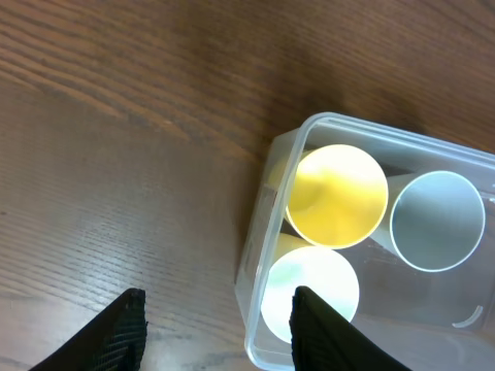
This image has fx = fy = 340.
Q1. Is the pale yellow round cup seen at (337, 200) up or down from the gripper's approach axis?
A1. down

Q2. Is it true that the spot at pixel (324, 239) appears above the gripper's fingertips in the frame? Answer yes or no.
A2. yes

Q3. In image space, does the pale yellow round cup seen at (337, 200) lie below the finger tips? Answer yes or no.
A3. no

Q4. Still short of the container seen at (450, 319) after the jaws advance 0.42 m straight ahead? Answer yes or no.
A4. no

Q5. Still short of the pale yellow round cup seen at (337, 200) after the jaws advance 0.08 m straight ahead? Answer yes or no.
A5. yes

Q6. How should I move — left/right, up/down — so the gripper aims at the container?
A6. 0.265 m right / 0.223 m down

